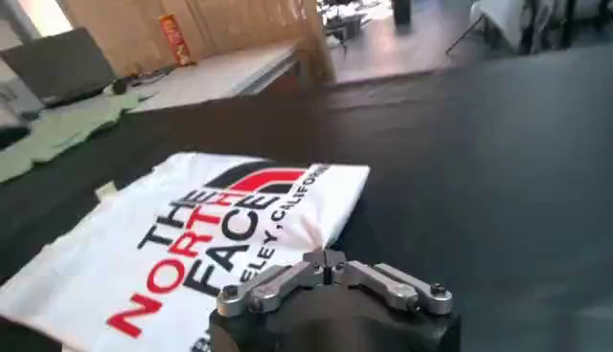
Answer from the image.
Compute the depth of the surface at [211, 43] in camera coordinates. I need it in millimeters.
Approximately 1459mm.
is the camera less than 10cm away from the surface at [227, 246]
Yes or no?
No.
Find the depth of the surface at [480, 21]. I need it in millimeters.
Approximately 3074mm.
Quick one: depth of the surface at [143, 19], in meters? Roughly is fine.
Approximately 1.50m.
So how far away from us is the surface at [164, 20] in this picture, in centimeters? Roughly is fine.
Approximately 128cm.
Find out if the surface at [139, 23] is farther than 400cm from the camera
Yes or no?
No.
